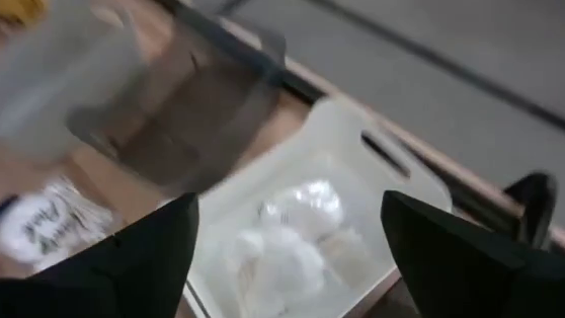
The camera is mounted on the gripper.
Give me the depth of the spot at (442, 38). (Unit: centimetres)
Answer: 158.5 cm or so.
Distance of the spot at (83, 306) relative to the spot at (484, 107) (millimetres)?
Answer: That's roughly 1600 mm.
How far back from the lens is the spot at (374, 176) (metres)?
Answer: Somewhere near 0.308 m.
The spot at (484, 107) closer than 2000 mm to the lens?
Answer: yes
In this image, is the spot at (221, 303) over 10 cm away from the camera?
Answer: yes
